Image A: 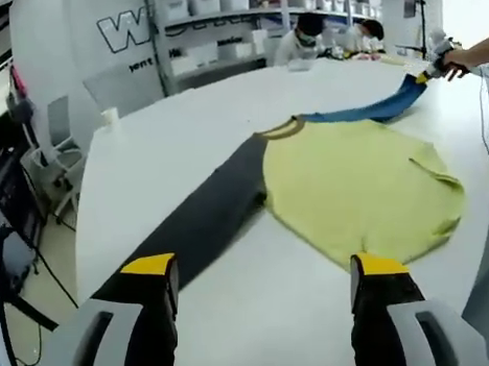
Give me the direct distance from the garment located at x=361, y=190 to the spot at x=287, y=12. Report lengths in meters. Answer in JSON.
{"value_m": 2.7}
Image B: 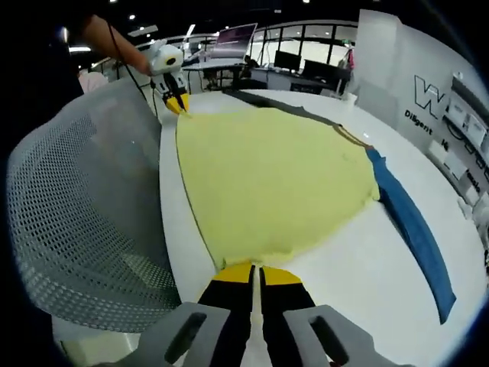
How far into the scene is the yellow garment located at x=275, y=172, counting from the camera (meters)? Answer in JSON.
{"value_m": 0.2}
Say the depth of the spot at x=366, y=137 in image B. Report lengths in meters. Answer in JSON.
{"value_m": 0.4}
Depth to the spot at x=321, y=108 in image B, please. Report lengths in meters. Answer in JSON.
{"value_m": 0.5}
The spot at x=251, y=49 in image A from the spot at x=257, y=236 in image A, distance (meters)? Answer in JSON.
{"value_m": 2.5}
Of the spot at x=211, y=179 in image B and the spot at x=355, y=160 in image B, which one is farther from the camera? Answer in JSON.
{"value": "spot at x=355, y=160 in image B"}
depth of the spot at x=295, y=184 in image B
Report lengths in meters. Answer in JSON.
{"value_m": 0.2}
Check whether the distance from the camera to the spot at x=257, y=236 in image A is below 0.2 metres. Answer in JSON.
{"value": false}
